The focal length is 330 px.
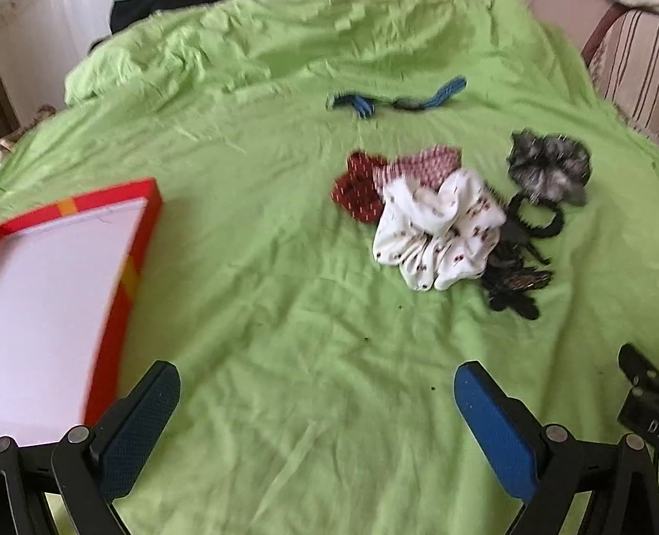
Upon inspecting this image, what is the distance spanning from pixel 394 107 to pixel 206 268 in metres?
0.36

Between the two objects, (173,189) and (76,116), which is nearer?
(173,189)

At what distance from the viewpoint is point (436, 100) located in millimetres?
424

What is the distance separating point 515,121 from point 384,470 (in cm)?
47.5

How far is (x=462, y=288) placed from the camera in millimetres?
218

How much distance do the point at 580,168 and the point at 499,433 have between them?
0.30 meters

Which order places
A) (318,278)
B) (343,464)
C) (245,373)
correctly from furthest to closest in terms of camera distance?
(318,278) → (245,373) → (343,464)

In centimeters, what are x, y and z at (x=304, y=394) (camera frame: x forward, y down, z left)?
(16.8, 7.0, 1.3)

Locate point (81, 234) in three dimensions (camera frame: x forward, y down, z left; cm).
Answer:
(26.0, -3.4, 25.3)

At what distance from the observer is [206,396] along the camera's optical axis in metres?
0.17

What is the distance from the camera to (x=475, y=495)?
121 millimetres

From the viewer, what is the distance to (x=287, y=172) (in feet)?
1.03

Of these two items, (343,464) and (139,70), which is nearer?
(343,464)

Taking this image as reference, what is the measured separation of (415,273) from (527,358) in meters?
0.09

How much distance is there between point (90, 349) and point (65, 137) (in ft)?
1.64

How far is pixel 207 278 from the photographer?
227 mm

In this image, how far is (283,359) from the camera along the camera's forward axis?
0.18 m

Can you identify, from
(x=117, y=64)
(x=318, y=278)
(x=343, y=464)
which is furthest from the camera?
(x=117, y=64)

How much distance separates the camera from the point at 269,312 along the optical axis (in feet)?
0.68

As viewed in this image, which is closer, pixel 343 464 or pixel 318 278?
pixel 343 464

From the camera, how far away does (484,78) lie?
422 mm

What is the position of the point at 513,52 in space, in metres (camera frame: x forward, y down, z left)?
(0.393, -0.363, -0.314)

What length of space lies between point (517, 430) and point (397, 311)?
0.14 meters
